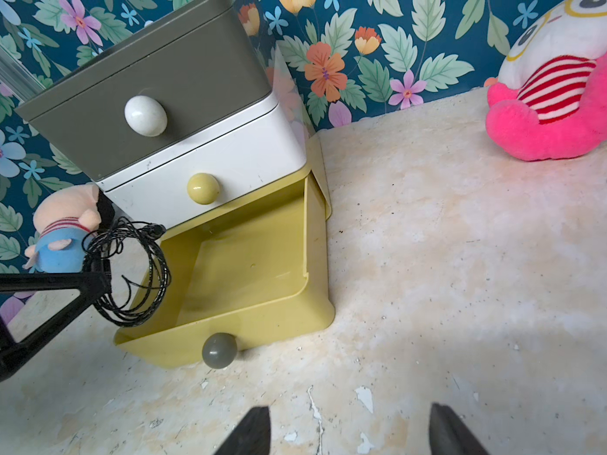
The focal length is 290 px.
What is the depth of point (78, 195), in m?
0.529
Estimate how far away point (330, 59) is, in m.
0.462
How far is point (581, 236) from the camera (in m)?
0.237
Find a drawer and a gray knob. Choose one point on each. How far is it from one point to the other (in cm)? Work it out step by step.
Drawer: at (255, 153), depth ≈ 28.4 cm
Gray knob: at (221, 344), depth ≈ 25.3 cm
Difference in the image plane ≈ 16.5 cm
Depth difference = 28.4 - 25.3 = 3.1 cm
Total distance = √(difference in the image plane² + depth difference²) = √(16.5² + 3.1²) = 16.8 cm
